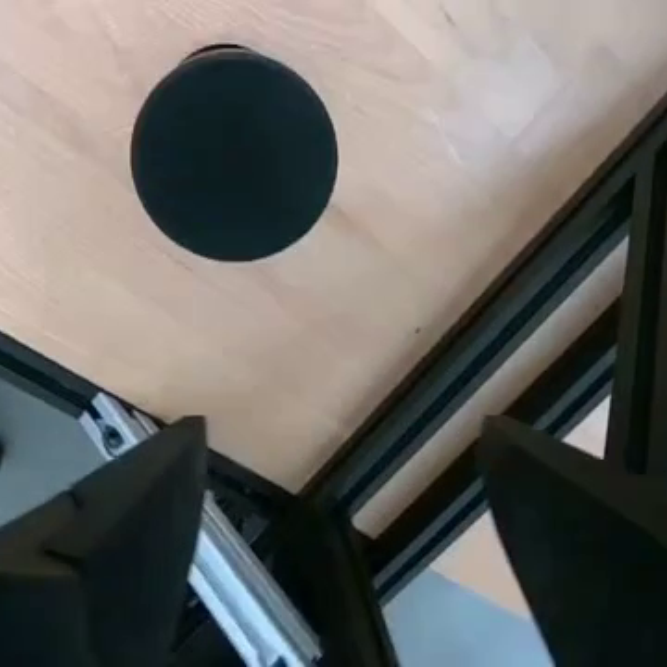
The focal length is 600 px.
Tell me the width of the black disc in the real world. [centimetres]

Roughly 5 cm.

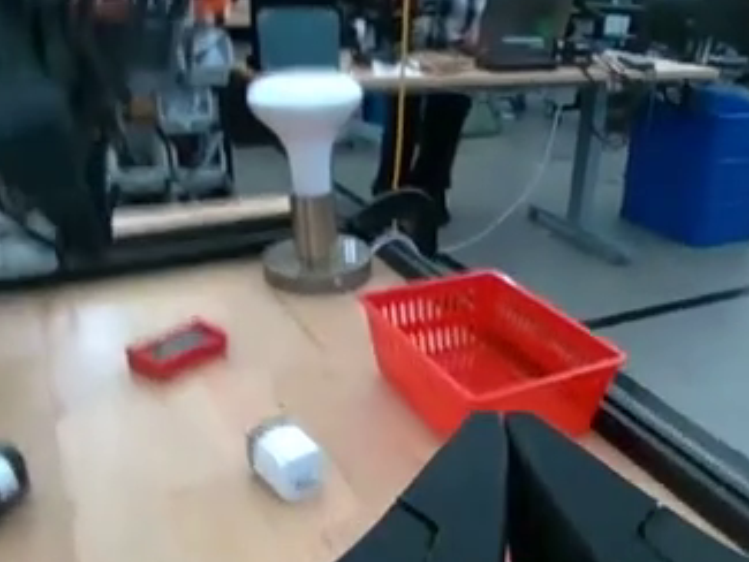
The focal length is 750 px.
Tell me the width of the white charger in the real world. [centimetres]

Roughly 3 cm.

